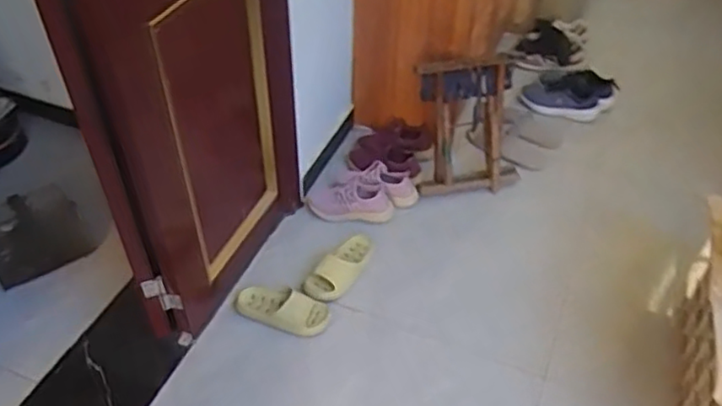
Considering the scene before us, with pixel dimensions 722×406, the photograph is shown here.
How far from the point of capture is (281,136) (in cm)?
181.8

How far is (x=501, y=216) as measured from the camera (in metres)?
1.87

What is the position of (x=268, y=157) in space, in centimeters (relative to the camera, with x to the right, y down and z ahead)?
(-25.8, -12.6, 179.4)

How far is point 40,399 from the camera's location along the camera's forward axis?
1.46 m

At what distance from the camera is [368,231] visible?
1.83 meters

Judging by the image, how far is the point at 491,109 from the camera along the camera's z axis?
76.15 inches

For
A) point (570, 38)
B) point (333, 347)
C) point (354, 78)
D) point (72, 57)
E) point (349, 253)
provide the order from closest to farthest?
point (72, 57)
point (333, 347)
point (349, 253)
point (354, 78)
point (570, 38)

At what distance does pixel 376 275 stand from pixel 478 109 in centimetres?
63.3

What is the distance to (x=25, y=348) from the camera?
1.55 metres

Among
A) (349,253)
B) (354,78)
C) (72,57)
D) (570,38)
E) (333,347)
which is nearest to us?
(72,57)

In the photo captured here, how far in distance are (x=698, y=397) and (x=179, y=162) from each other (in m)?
1.29

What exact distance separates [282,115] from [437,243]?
557 millimetres

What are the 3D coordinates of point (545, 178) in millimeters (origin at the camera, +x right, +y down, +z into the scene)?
(581, -78, 2027)

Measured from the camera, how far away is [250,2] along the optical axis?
5.404 feet

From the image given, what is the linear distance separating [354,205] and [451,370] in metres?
0.57

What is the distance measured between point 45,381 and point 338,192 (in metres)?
0.90

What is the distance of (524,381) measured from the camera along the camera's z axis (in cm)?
152.0

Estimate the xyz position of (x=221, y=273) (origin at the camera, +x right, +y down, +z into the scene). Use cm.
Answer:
(-36.1, 18.2, 166.4)

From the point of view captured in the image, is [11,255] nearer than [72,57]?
No

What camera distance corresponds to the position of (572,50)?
2.50 m

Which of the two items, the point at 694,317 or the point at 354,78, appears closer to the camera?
the point at 694,317

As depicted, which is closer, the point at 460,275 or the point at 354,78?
the point at 460,275

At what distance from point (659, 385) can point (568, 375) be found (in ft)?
0.66
